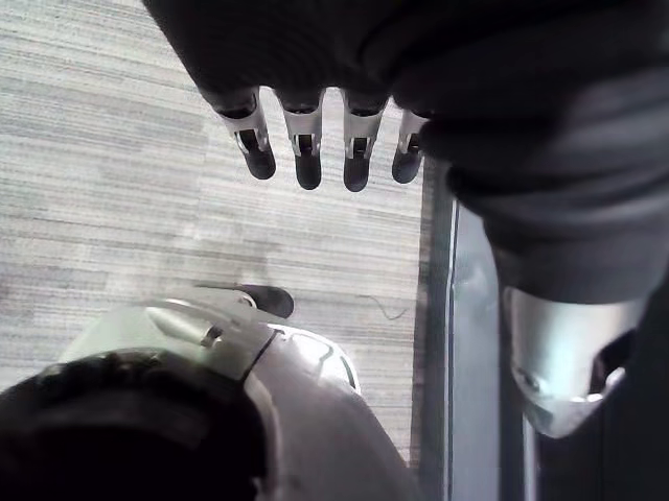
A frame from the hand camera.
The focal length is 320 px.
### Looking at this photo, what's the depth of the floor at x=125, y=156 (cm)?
57.7

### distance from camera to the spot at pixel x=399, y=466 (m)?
0.136

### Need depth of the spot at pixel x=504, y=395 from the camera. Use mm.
558

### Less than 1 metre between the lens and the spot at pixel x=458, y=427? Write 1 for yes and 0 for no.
1

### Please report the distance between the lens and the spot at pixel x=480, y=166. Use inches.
2.6

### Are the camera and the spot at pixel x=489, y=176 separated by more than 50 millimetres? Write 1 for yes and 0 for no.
1

